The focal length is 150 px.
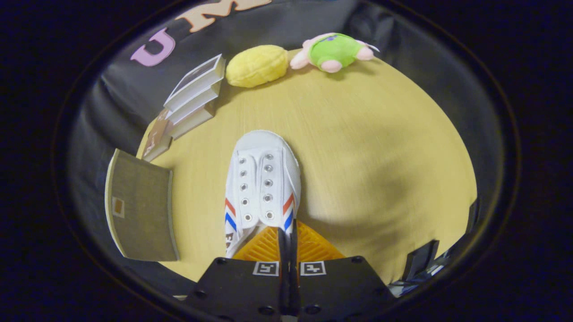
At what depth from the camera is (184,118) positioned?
0.302m

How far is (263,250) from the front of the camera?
0.308ft

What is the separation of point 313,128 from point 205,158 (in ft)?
0.759

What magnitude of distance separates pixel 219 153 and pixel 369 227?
303mm

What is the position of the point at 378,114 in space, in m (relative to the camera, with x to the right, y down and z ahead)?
(0.162, -0.110, 0.216)

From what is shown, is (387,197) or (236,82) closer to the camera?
(387,197)

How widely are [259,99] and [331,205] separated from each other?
28.9 centimetres

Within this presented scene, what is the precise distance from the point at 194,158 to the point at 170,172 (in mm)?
102

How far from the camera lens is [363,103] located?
0.229 metres

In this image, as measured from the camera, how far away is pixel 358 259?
0.067m

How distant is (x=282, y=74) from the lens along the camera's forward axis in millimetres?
294

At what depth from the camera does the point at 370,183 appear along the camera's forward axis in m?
0.184

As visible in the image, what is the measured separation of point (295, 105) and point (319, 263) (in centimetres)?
28.4

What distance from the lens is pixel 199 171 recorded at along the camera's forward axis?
0.889 ft

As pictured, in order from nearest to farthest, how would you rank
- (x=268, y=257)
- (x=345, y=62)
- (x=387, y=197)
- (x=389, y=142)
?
1. (x=268, y=257)
2. (x=387, y=197)
3. (x=389, y=142)
4. (x=345, y=62)

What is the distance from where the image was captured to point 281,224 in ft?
0.426

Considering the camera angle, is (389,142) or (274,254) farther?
(389,142)

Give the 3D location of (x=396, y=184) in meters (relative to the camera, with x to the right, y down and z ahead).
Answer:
(0.156, 0.030, 0.172)

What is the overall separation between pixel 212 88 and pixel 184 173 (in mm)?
242

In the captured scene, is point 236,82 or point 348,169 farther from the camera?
point 236,82

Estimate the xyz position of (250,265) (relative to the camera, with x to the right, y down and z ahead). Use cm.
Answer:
(-2.3, 6.8, 6.7)

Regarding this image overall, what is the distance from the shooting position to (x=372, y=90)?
23.0cm

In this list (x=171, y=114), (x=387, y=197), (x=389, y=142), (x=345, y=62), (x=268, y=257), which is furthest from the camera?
(x=171, y=114)
